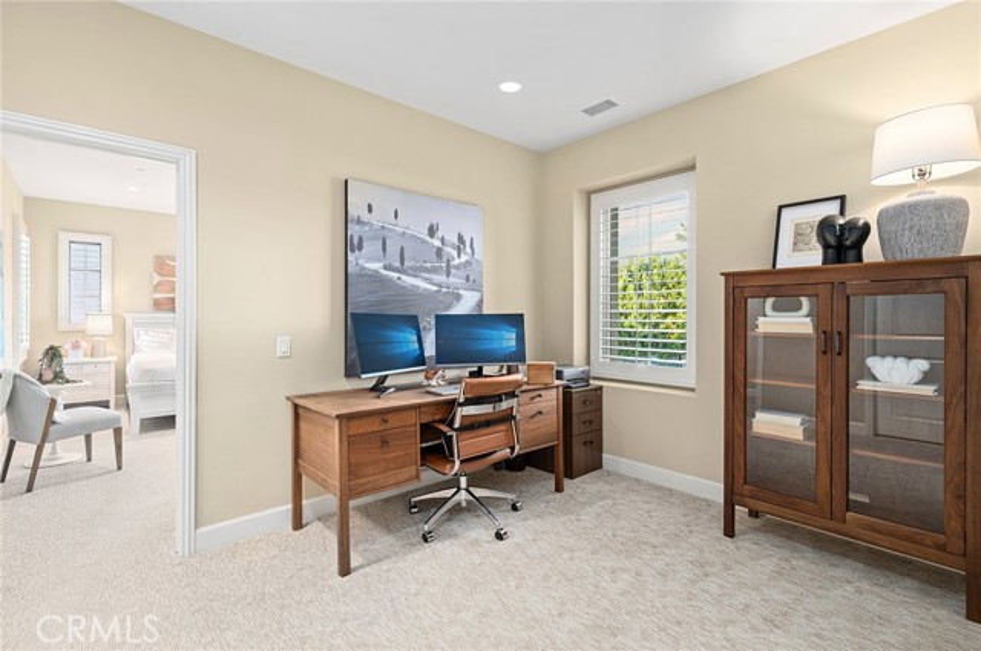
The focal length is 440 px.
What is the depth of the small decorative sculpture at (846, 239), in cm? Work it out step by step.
Edge pixels: (815, 232), (870, 232)
True size ≈ 27.9 cm
Apparent size = 870 - 815 = 55 px
Distance from the camera = focal length · true size / apparent size = 440 · 27.9 / 55 = 223.2 cm
